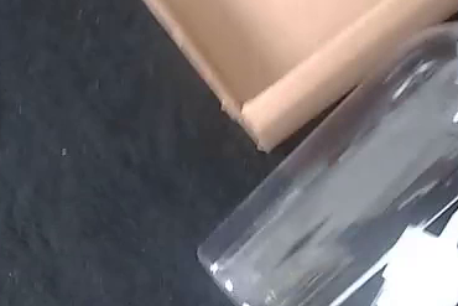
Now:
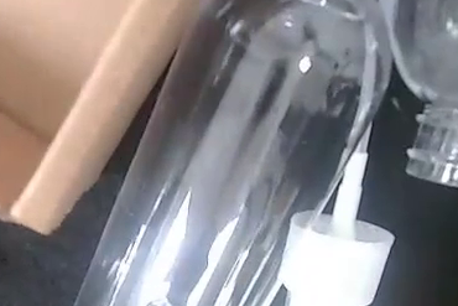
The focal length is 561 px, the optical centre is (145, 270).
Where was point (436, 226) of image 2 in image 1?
out of view
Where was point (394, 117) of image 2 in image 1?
out of view
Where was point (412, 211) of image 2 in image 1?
out of view
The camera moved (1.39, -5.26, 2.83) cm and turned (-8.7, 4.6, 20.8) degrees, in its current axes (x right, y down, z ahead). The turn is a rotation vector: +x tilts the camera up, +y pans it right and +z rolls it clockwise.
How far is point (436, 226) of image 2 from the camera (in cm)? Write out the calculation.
In image 1: out of view, so can't triangulate
Depth by eye ≈ 14.5 cm
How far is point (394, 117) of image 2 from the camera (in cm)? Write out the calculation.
In image 1: out of view, so can't triangulate
Depth by eye ≈ 14.0 cm
